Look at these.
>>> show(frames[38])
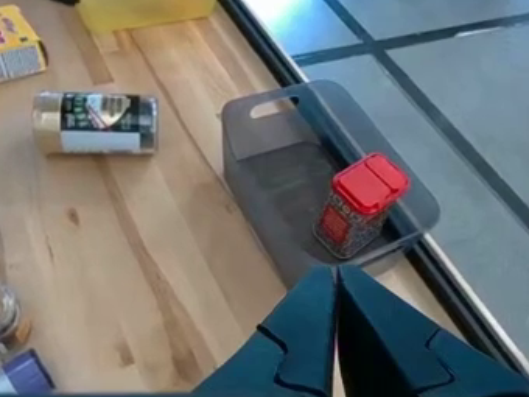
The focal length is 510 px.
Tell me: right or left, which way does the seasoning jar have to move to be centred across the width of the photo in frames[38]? right
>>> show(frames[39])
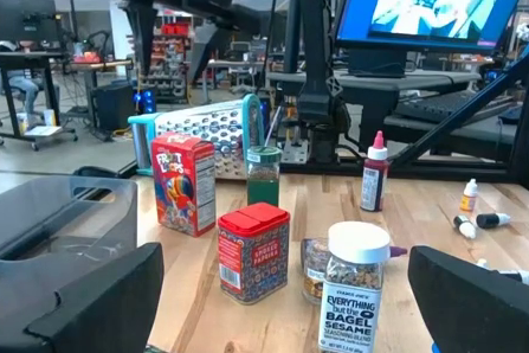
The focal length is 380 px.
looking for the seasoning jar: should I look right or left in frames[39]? right
